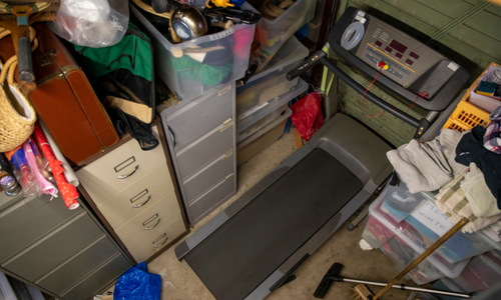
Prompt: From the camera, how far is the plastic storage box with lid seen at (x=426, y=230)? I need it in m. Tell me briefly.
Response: Somewhere near 1.50 metres.

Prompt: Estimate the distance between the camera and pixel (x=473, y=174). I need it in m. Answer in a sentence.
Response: I'd say 1.14 metres.

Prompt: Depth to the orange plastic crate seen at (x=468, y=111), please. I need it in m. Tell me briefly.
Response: Looks like 1.21 metres.

